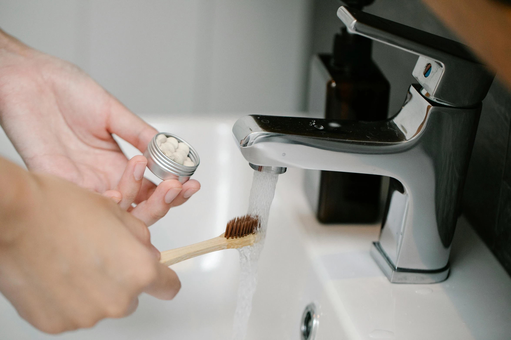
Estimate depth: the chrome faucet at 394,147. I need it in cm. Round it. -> About 44 cm
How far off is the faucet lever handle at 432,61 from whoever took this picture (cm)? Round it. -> About 43 cm
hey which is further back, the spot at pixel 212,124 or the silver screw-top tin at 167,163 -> The spot at pixel 212,124
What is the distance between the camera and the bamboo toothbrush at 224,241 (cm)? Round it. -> About 47 cm
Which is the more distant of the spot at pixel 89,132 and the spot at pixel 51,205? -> The spot at pixel 89,132
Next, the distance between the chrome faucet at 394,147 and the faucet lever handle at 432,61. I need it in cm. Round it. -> About 6 cm
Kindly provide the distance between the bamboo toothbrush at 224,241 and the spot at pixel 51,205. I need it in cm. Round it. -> About 14 cm
